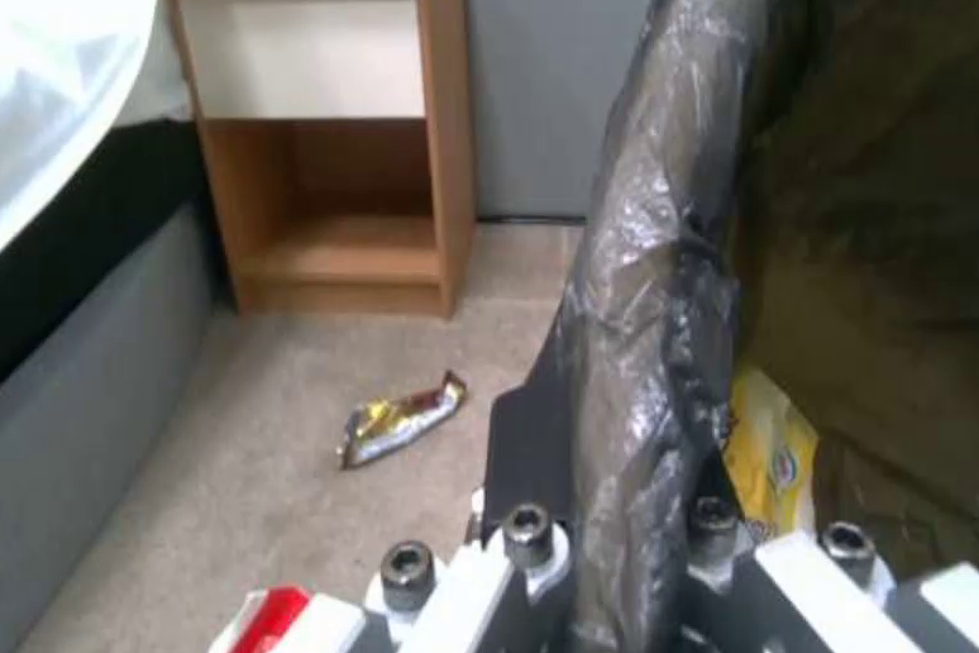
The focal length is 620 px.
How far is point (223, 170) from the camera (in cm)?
100.4
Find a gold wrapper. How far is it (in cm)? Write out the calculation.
Position in the image: (400, 423)
Opposite edges: (341, 445), (465, 388)
Apparent span = √((465 − 341)² + (445 − 388)²) = 136 px
Real span ≈ 19.0 cm
Depth = focal length × real span ÷ apparent span = 620 × 19.0 ÷ 136 = 86.6 cm
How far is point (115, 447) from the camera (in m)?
0.79
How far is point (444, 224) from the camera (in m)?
1.02
